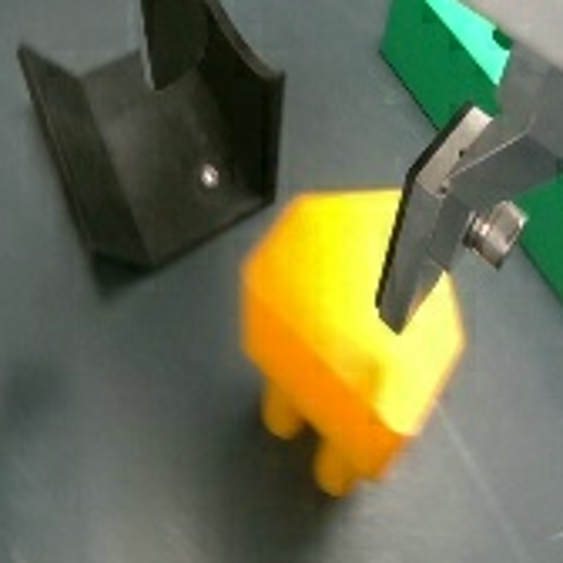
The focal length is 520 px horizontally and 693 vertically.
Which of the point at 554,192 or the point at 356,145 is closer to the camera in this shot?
the point at 554,192

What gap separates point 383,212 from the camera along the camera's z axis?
18.0 cm

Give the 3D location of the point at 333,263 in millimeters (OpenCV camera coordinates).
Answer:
(17, -5, 170)

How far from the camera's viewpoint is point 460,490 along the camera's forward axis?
0.248m

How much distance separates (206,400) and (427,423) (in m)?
0.108

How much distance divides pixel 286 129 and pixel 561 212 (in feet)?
0.510

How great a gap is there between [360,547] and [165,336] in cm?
11.9

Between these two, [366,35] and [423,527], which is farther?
[366,35]

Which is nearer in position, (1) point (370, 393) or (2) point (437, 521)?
(1) point (370, 393)

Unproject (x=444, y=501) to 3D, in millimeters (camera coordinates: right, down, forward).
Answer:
(74, 76, 245)

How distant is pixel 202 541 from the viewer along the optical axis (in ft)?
0.755

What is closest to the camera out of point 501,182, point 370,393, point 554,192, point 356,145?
point 501,182

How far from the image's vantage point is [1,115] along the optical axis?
313 millimetres

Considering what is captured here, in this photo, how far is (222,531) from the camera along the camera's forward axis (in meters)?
0.232

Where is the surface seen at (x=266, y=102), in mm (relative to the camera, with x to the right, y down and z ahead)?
(-7, -65, 251)

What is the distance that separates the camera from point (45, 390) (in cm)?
25.0

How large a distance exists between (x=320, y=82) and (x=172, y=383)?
180 mm

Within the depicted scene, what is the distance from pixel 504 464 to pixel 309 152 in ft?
0.543

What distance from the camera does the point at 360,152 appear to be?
32.2 centimetres

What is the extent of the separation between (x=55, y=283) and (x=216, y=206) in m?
0.092

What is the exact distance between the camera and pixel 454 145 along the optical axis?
11.7 centimetres

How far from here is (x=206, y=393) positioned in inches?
10.08

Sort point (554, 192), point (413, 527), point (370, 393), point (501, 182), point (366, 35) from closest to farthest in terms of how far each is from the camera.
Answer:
1. point (501, 182)
2. point (370, 393)
3. point (413, 527)
4. point (554, 192)
5. point (366, 35)
